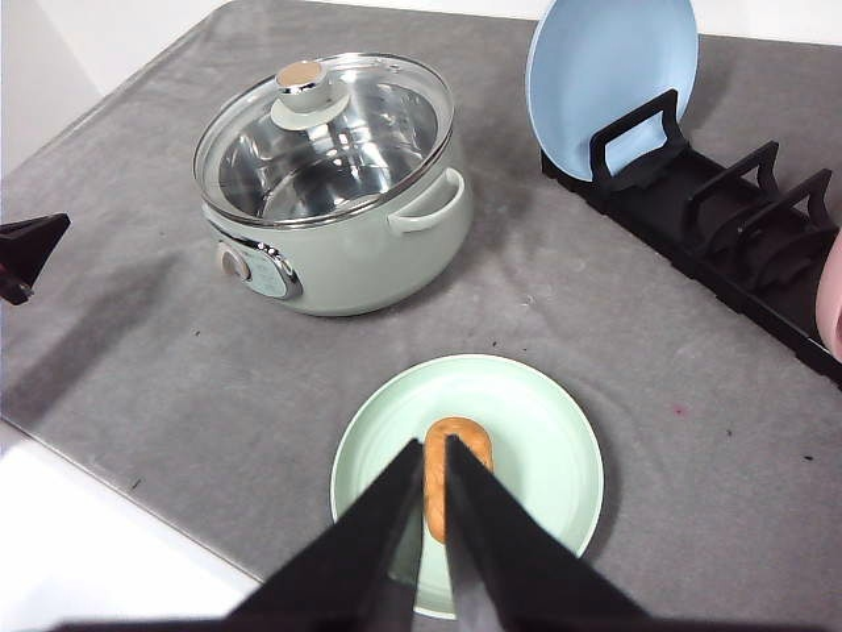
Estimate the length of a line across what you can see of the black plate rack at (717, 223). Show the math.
Actual span ≈ 13.0 cm
Edge pixels: (688, 275), (777, 154)
Apparent span = √((777 - 688)² + (275 - 154)²) = 150 px
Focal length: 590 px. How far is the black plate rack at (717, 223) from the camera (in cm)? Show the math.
Depth = focal length × actual span / apparent span = 590 × 13.0 / 150 = 51.1 cm
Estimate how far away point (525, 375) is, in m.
0.487
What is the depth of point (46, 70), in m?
1.501
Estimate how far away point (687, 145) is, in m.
0.613
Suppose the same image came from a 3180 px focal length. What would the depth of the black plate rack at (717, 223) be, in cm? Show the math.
Depth = focal length × actual span / apparent span = 3180 × 13.0 / 150 = 275.6 cm
